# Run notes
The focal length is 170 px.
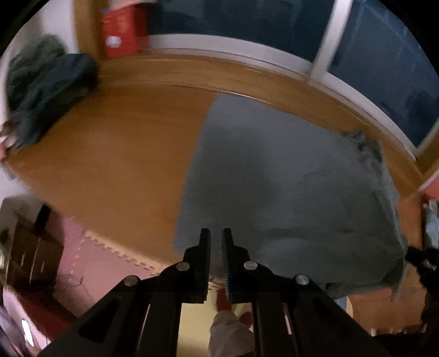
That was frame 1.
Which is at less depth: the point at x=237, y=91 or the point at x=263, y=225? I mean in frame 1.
point at x=263, y=225
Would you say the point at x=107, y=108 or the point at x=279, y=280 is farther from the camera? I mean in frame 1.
point at x=107, y=108
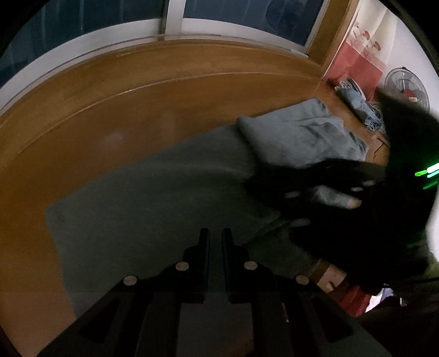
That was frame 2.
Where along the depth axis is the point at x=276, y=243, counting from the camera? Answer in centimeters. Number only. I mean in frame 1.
20.5
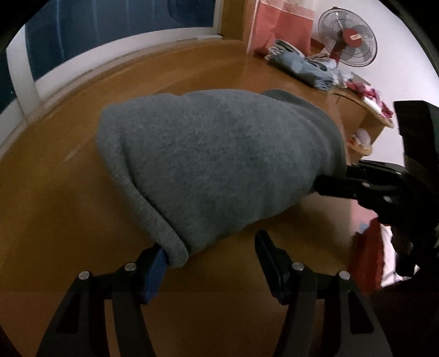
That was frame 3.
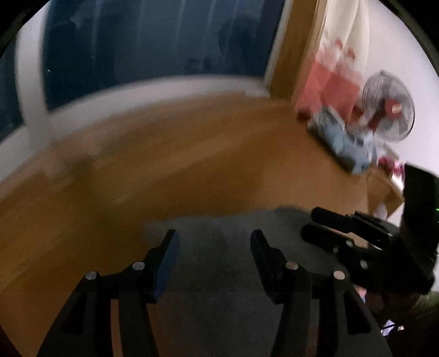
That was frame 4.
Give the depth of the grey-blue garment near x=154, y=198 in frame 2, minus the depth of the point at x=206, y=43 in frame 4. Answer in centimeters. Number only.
-7.9
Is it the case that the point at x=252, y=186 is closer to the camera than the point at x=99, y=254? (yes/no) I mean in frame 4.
No
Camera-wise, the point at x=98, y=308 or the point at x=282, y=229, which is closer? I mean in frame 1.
point at x=98, y=308
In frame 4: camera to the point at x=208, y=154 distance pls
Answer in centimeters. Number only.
33.6
